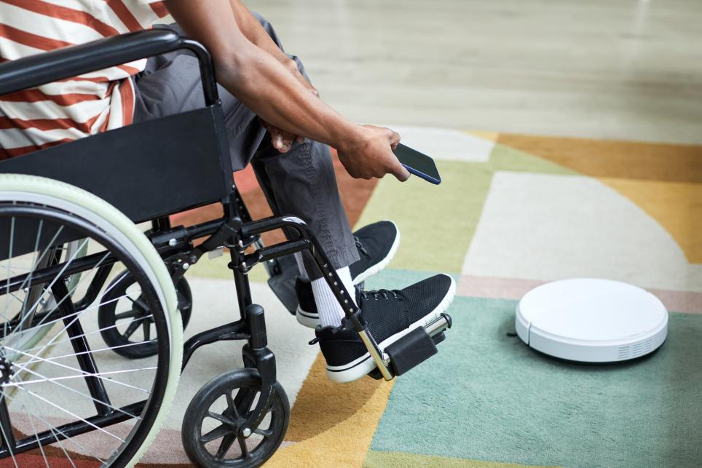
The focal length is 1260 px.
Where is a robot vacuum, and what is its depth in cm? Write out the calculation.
Location: (592, 321)
Edges: (516, 316), (666, 324)
Size in pixels = sqrt((666 - 516)^2 + (324 - 316)^2) = 150 px
Physical size: about 31.7 cm
Depth = focal length * physical size / size in pixels = 1260 * 31.7 / 150 = 266.3 cm
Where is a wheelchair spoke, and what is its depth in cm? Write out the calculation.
Location: (86, 373)
Edges: (10, 349), (150, 391)
Size in pixels = sqrt((150 - 10)^2 + (391 - 349)^2) = 146 px
Physical size: about 26.1 cm
Depth = focal length * physical size / size in pixels = 1260 * 26.1 / 146 = 225.2 cm
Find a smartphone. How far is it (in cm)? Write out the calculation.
Location: (418, 164)
Edges: (395, 148), (440, 180)
Size in pixels = sqrt((440 - 395)^2 + (180 - 148)^2) = 55 px
Physical size: about 10.1 cm
Depth = focal length * physical size / size in pixels = 1260 * 10.1 / 55 = 231.4 cm
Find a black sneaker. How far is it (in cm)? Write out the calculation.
Location: (383, 324)
Edges: (328, 362), (451, 279)
Size in pixels = sqrt((451 - 328)^2 + (362 - 279)^2) = 148 px
Physical size: about 29.0 cm
Depth = focal length * physical size / size in pixels = 1260 * 29.0 / 148 = 246.9 cm
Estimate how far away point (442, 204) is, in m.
3.407
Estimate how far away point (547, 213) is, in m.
3.339
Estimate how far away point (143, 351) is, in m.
2.691
